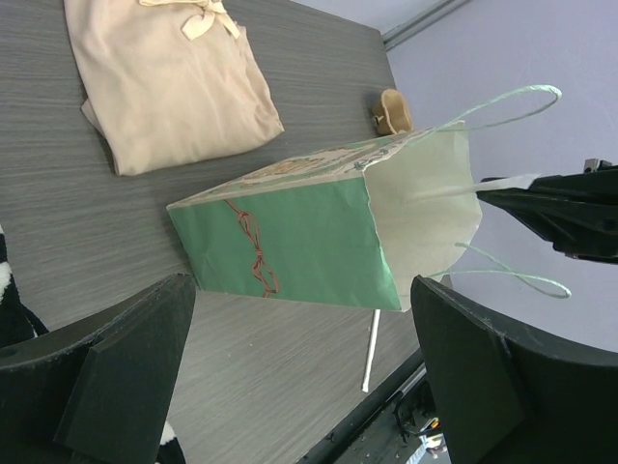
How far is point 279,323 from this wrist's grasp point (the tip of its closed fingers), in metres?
0.40

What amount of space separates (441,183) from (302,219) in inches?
7.80

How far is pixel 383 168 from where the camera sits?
460mm

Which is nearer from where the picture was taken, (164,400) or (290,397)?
(164,400)

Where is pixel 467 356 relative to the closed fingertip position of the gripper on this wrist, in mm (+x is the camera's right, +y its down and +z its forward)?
(44, 13, -52)

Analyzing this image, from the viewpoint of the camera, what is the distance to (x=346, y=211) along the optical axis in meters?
0.27

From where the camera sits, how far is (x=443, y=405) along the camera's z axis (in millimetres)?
115

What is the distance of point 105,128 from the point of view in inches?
15.49

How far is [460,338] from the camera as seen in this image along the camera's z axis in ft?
0.34

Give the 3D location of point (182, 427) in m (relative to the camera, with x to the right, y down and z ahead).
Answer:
(-0.139, 0.210, 0.408)

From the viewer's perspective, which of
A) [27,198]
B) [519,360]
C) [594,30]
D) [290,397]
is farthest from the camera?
[594,30]

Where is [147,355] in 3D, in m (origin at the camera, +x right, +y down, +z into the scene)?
(-0.045, 0.034, 0.105)

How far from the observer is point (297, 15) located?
0.69 metres

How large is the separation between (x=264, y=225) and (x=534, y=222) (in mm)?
220

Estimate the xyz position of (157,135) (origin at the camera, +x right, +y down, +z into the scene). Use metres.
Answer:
(-0.171, -0.111, 0.426)

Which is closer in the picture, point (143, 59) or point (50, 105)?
point (50, 105)

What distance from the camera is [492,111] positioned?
32.51 inches

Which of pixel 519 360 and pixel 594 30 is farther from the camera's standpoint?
pixel 594 30

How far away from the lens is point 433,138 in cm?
39.8

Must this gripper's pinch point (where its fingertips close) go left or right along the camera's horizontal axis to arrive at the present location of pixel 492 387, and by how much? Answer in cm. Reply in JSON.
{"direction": "right", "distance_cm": 4.5}

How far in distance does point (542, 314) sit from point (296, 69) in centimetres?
74.5

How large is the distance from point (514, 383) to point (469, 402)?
2.4 cm

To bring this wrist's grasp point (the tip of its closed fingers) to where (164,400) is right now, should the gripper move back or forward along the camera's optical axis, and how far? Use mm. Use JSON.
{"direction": "back", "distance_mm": 30}

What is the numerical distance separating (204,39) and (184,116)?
0.12m

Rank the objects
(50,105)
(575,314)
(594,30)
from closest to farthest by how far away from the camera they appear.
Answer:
(50,105) → (594,30) → (575,314)

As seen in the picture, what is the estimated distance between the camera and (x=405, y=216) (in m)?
0.47

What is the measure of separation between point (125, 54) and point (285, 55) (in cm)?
29.9
